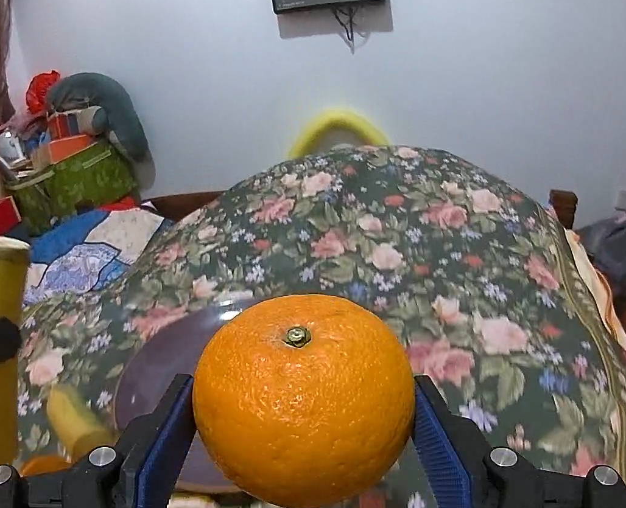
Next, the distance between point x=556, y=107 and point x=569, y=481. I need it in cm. 151.0
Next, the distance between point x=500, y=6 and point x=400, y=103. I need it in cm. 55.7
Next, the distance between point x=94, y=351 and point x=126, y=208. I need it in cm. 81.8
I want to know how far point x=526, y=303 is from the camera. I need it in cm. 32.8
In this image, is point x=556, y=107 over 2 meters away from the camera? No
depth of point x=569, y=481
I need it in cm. 5.9
